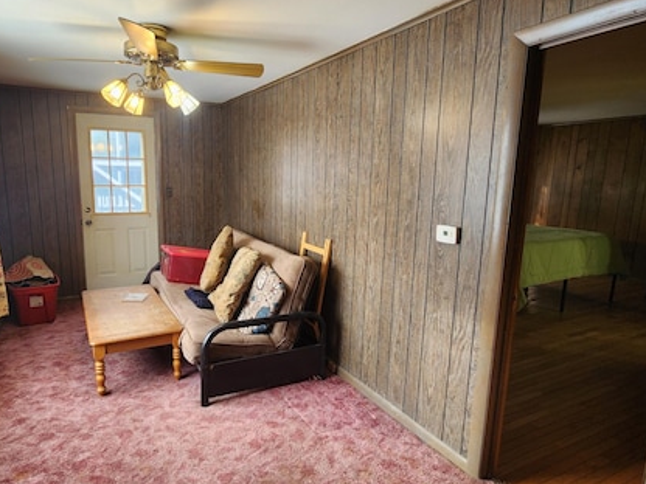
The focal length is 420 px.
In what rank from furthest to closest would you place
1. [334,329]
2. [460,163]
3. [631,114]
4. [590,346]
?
[631,114] → [590,346] → [334,329] → [460,163]

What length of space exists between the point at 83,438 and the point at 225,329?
3.09 ft

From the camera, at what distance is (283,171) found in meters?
3.47

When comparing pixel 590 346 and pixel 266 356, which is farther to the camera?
pixel 590 346

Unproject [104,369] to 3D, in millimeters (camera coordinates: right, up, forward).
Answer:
(-1499, -876, 2717)

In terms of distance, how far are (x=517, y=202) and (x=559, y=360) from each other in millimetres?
2129

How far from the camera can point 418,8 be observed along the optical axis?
6.73 ft

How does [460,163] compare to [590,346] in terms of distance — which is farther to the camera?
[590,346]

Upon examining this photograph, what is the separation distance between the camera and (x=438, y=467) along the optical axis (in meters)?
2.13

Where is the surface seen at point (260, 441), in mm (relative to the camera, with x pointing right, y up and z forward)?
(-344, -1053, 2196)

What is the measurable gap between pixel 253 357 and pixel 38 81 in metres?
3.19

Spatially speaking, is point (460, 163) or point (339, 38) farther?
point (339, 38)

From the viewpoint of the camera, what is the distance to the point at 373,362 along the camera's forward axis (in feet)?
8.75

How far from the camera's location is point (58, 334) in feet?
11.0

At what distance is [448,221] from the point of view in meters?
2.11

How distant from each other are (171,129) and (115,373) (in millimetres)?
2730

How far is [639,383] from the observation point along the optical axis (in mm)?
3127

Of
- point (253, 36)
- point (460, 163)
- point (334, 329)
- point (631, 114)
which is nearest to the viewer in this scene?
point (460, 163)

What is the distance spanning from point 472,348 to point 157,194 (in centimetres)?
369

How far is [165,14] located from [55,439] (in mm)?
2284

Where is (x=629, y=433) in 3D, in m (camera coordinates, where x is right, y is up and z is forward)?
(1.66, -1.06, 2.52)

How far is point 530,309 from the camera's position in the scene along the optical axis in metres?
4.72

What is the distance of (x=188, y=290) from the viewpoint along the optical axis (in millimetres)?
3434
